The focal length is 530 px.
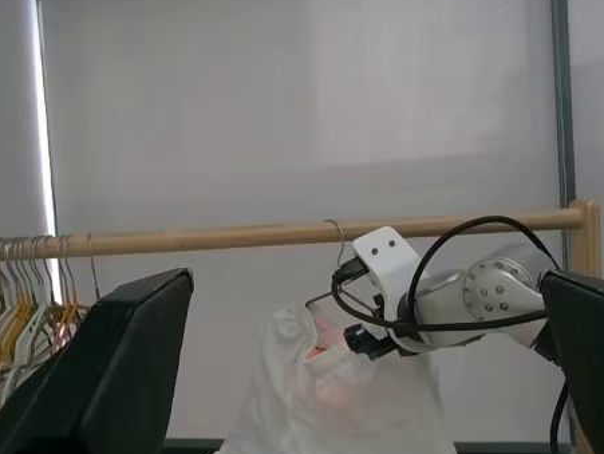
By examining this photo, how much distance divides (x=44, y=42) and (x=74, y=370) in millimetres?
1279

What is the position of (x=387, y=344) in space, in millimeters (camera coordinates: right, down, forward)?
(82, 114, 502)

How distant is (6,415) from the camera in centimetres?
6.2

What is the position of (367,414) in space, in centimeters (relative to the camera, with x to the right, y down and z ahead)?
(7.6, 21.8, 59.9)

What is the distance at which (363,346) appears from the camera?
0.51 m

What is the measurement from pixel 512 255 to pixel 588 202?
27.8cm

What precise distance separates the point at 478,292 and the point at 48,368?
14.19 inches

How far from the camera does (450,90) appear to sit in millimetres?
1028

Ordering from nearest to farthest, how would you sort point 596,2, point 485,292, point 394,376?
point 485,292, point 394,376, point 596,2

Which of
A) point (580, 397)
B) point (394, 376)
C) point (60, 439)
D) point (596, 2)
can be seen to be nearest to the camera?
point (60, 439)

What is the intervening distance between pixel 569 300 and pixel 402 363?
0.51 meters

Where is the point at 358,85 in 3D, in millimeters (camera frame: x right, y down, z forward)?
(110, -278, 1053)

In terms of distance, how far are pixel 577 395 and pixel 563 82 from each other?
101.0 cm

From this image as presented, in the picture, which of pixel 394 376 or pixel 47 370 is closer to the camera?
pixel 47 370

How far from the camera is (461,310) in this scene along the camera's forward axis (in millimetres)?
405

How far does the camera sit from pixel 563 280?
0.329ft

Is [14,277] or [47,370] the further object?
[14,277]

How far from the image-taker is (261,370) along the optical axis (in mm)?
697

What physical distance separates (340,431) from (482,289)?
1.036 feet

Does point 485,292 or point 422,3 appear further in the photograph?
point 422,3

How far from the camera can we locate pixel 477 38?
3.327ft

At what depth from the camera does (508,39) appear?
1.00 m

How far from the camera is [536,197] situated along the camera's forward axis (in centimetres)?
100.5
